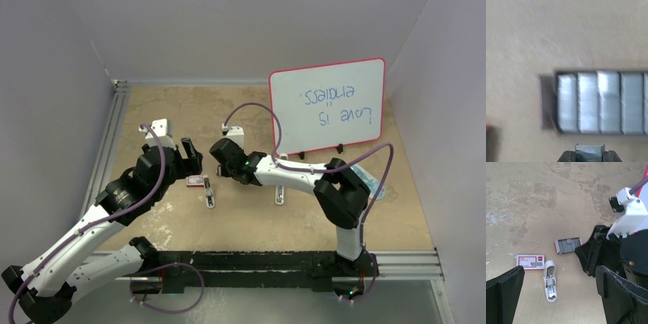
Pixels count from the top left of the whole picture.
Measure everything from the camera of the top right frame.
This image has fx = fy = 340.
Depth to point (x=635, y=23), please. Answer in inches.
8.1 in
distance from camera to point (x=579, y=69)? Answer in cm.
21.2 cm
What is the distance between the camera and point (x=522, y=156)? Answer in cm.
22.0 cm
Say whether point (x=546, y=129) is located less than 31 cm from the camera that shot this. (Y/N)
Y
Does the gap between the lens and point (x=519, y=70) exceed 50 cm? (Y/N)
N
